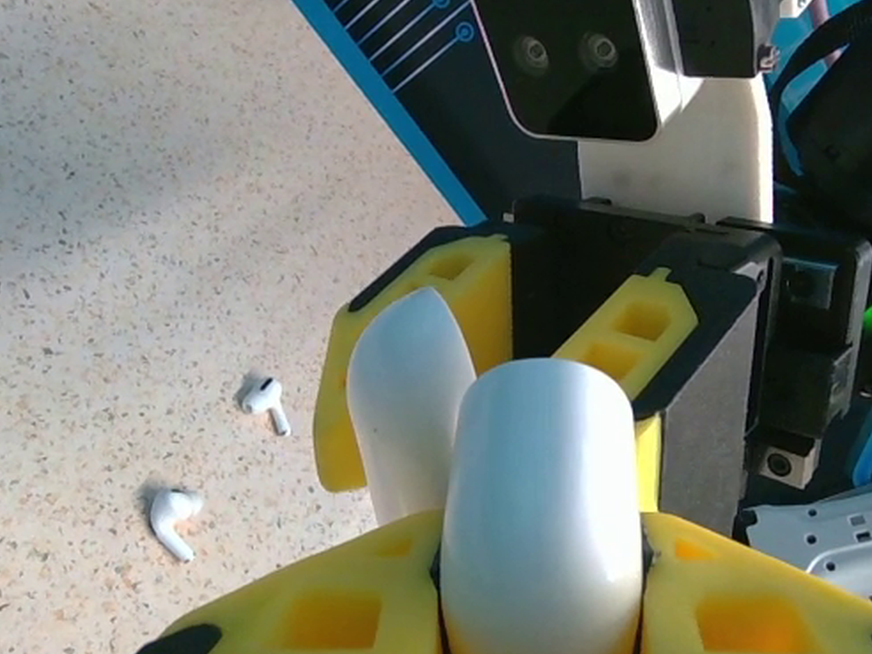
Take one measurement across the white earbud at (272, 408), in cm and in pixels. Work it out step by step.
True size ~ 2.9 cm
Edges: (253, 388), (290, 426)
Size in pixels = sqrt((290 - 253)**2 + (426 - 388)**2) = 53 px
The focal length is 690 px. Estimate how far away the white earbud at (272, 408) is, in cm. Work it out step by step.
Distance from the camera = focal length * true size / size in pixels = 690 * 2.9 / 53 = 37.8 cm
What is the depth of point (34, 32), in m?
0.369
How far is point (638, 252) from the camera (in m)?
0.163
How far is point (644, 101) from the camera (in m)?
0.147
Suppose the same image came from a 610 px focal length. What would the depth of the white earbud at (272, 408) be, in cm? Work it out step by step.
Distance from the camera = focal length * true size / size in pixels = 610 * 2.9 / 53 = 33.4 cm
